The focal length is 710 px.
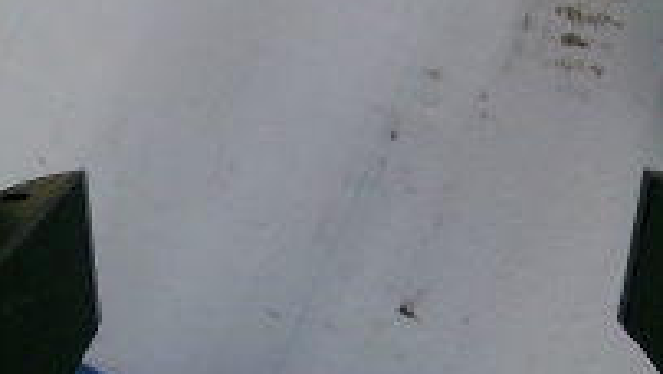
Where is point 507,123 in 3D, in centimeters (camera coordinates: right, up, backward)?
(7.5, 2.7, -30.9)

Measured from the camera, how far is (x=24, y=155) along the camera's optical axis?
0.327 meters

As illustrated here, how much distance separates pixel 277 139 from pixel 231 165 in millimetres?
24

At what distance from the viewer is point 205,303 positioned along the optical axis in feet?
1.027

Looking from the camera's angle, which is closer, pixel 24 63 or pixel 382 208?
pixel 382 208

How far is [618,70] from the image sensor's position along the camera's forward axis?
30.7 centimetres

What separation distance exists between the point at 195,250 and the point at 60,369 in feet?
0.735

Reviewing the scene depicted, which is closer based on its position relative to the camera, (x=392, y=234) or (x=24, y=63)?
(x=392, y=234)

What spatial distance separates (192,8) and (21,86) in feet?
0.294

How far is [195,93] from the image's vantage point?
1.057 ft

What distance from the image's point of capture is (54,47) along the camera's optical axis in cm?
33.0

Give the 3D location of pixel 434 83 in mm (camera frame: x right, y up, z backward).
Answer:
(44, 45, -313)

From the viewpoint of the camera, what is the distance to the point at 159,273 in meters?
0.316

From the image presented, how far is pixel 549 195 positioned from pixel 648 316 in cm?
19.7

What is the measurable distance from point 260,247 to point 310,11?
108mm

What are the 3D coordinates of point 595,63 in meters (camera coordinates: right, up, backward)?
(0.112, 0.052, -0.308)

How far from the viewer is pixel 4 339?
3.05 inches

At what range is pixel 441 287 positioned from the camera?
0.305m

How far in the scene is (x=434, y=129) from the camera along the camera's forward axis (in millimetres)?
311

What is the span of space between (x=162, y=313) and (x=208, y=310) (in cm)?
2.1
